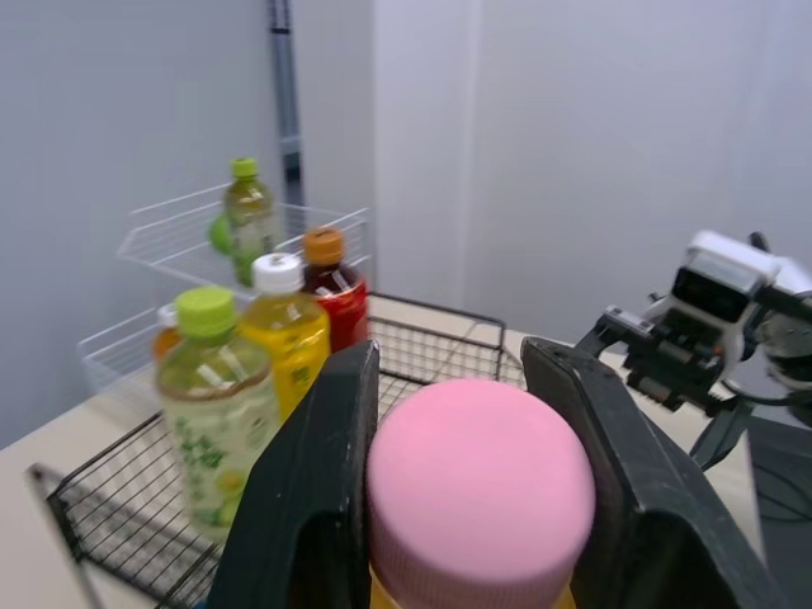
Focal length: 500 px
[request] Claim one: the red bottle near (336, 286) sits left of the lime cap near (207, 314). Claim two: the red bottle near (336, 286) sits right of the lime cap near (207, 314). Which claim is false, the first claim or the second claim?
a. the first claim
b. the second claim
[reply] a.
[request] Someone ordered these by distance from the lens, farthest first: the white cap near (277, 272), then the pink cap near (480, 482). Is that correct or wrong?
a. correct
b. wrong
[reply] a.
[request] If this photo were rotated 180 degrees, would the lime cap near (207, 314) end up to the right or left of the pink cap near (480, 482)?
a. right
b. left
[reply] a.
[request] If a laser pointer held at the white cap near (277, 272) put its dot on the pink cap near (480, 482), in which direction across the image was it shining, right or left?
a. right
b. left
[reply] a.
